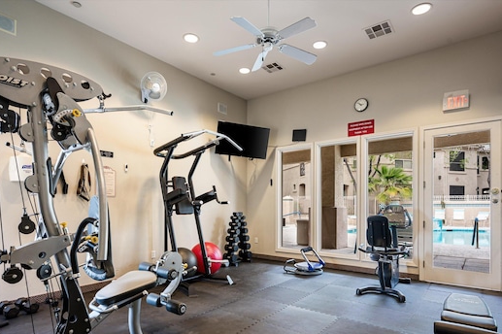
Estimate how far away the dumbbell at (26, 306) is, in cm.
334.0
